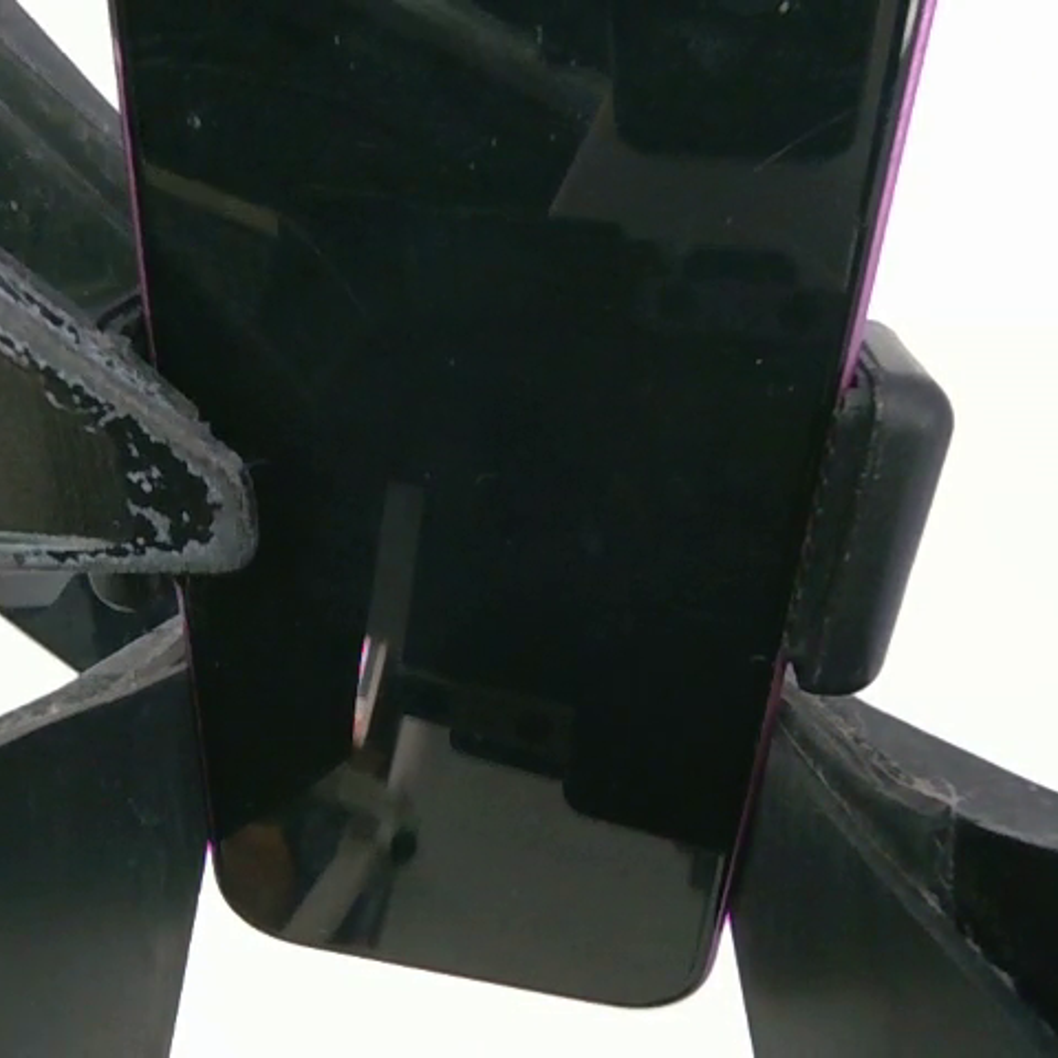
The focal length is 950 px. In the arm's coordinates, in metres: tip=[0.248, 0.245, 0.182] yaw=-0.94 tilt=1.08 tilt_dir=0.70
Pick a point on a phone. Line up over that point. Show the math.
Phone: at (512, 210)
Spot straight below the gripper: (466, 641)
Error right in the picture ≈ 0.013 m
Error up in the picture ≈ 0.031 m
Picture right, in the arm's axes = (cos(yaw), sin(yaw)) = (cos(-0.94), sin(-0.94)) = (0.590, -0.808)
Picture up, in the arm's axes = (-sin(yaw), cos(yaw)) = (0.808, 0.590)
Move = error right × picture right + error up × picture up = 0.013 × (0.590, -0.808) + 0.031 × (0.808, 0.590) = (0.033, 0.008) m
Target = tip + move = (0.248, 0.245) + (0.033, 0.008) = (0.281, 0.253) m
Length of the move = √(0.033² + 0.008²) = 0.034 m
Lined up before the move (within 0.02 m)? 0.034 ≥ 0.02, so no
